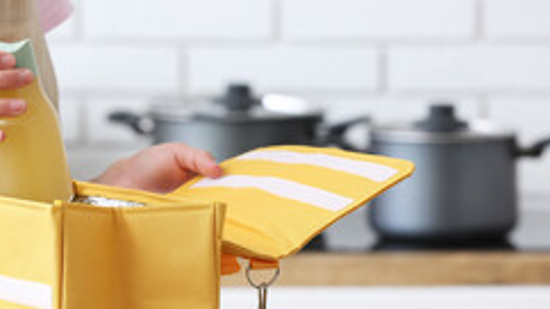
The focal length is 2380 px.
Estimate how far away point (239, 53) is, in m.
3.524
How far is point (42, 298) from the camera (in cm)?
181.2
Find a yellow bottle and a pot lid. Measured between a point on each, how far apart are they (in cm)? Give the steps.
Yellow bottle: pixel (26, 142), depth ≈ 185.7 cm
Pot lid: pixel (237, 107), depth ≈ 314.7 cm
Gap across the image ≈ 23.4 cm
Depth gap = 314.7 - 185.7 = 129.0 cm
Total distance = √(gap across the image² + depth gap²) = √(23.4² + 129.0²) = 131.1 cm
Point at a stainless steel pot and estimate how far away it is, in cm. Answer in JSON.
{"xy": [451, 178], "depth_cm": 305.6}
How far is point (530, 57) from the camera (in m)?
3.497
